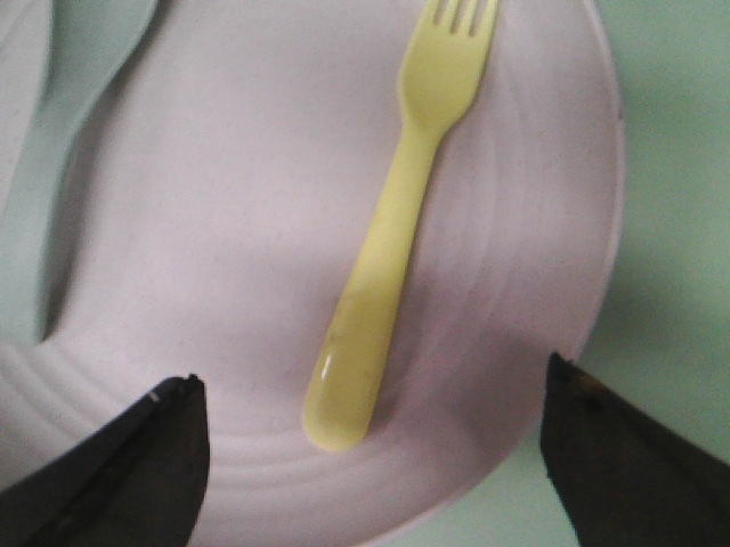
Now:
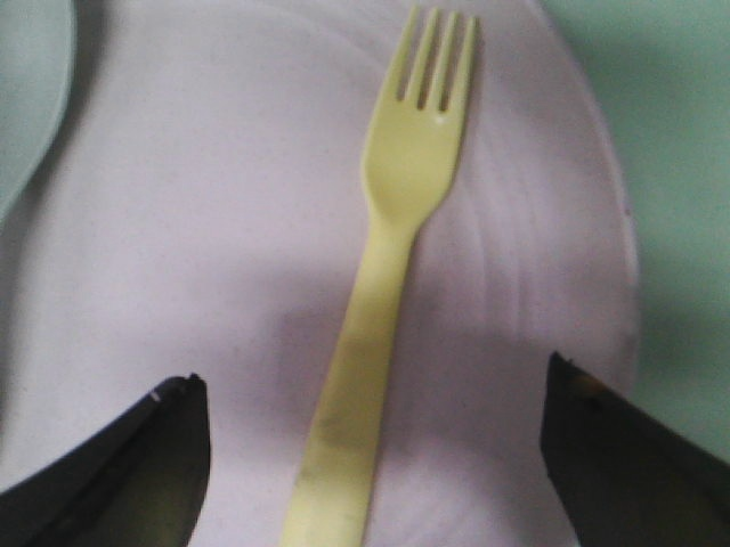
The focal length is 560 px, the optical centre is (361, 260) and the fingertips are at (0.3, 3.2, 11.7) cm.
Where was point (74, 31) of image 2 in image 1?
out of view
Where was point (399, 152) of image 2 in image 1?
[432, 67]
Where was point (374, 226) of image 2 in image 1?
[406, 128]
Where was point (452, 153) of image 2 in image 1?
[476, 72]
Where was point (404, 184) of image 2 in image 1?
[434, 95]
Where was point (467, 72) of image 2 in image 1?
[495, 5]
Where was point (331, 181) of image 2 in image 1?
[371, 94]
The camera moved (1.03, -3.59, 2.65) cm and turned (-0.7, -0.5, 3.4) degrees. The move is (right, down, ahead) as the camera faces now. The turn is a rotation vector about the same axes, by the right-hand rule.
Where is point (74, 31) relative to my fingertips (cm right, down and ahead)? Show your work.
Match in image 1: out of view, so can't triangulate
Depth by eye ≈ 16.1 cm
Right of the camera ≈ -8.1 cm
Down from the camera ≈ -6.5 cm
From the fingertips = (right, down, depth) - fingertips = (-8.1, -6.5, 16.1) - (0.3, 3.2, 11.7) = (-8.4, -9.7, 4.4) cm
Between the fingers? no
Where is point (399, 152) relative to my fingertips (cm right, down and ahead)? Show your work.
Match in image 1: (432, 67)
Lens distortion: small
Corrected for the turn = (432, 67) rotated by (0.7, 0.5, -3.4) degrees = (425, 55)
Parallax in y = 55 - 152 = -97 px
Pixels from centre = 55 - 260 = -205 px
Depth = (focal length · move down - pixels from centre · move ahead) / parallax = (560 · (-3.59) - (-205) · 2.65) / (-97) = (-2010.4 - (-543.25)) / (-97) = -1467.15 / (-97) = 15.1 cm
Right of the camera = (x - centre x) · depth / focal length = (399 - 361) · 15.1 / 560 = 1.0 cm
Down from the camera = (y - centre y) · depth / focal length = (152 - 260) · 15.1 / 560 = -2.9 cm
From the fingertips = (right, down, depth) - fingertips = (1.0, -2.9, 15.1) - (0.3, 3.2, 11.7) = (0.7, -6.1, 3.4) cm
Between the fingers? no
